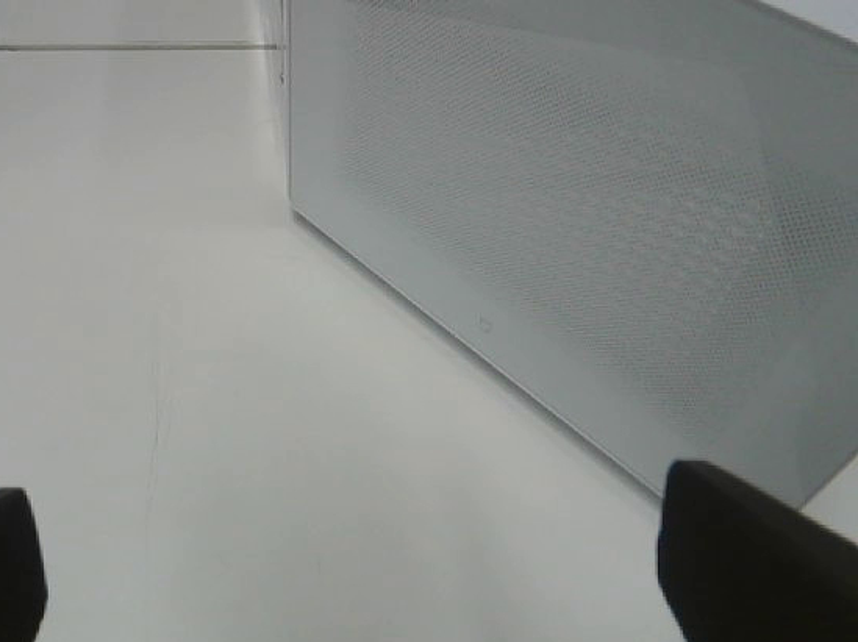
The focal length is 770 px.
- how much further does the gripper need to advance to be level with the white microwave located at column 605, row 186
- 22.5 cm
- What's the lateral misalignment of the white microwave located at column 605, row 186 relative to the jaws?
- 10.9 cm to the right
